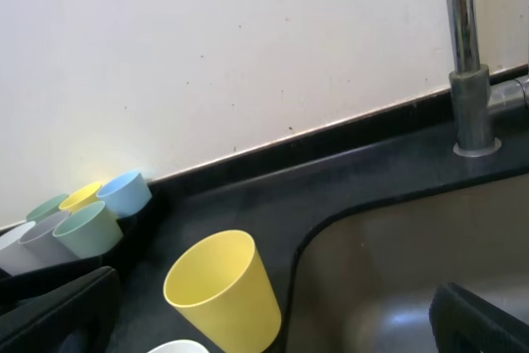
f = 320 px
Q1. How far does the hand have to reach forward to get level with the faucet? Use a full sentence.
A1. In the gripper's forward direction, the gap from the tips to the faucet measures 265 millimeters.

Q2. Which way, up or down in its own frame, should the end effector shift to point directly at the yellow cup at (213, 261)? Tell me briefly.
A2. It's down.

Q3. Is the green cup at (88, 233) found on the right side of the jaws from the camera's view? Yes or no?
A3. no

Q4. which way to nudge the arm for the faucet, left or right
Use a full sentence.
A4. Compared with the jaws, the faucet is off to the right.

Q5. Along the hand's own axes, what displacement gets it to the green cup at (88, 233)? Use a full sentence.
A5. The gripper should go 253 millimeters to the left, 187 millimeters down and 264 millimeters forward.

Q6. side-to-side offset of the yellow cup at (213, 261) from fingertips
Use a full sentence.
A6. The side-to-side move that centers the gripper on the yellow cup at (213, 261) is 57 millimeters to the left.

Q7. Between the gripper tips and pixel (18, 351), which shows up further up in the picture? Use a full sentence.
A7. In the picture, the gripper tips appear further up.

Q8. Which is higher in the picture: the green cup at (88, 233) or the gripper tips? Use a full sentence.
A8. In the picture, the green cup at (88, 233) appears higher than the gripper tips.

